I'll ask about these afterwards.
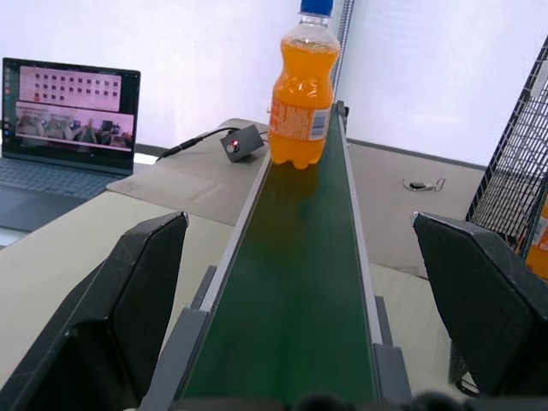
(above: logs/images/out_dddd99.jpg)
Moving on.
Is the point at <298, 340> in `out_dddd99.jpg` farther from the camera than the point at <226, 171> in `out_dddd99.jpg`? no
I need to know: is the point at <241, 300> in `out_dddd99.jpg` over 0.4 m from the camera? no
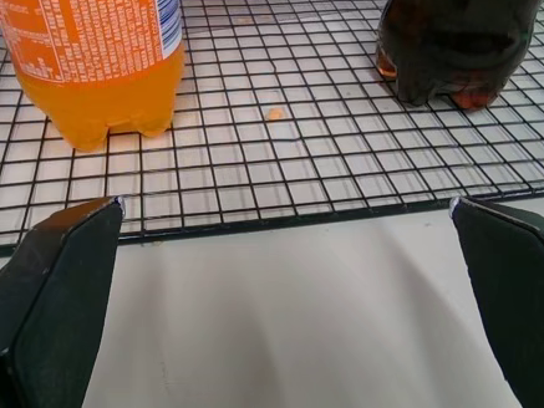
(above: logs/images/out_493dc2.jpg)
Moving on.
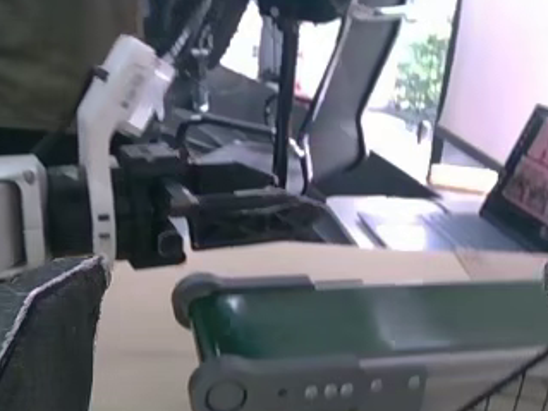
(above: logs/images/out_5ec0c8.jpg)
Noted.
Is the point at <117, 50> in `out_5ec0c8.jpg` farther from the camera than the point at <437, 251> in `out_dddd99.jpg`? yes
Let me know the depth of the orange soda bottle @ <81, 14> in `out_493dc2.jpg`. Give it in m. approx. 0.147 m
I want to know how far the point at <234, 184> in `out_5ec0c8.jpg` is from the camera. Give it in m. approx. 0.366 m
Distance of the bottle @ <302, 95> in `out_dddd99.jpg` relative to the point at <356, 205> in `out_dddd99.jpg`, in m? approx. 0.114 m
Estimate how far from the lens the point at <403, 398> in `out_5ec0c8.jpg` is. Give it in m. approx. 0.385 m
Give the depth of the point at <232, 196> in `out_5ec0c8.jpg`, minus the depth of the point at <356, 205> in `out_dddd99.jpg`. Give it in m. 0.060 m
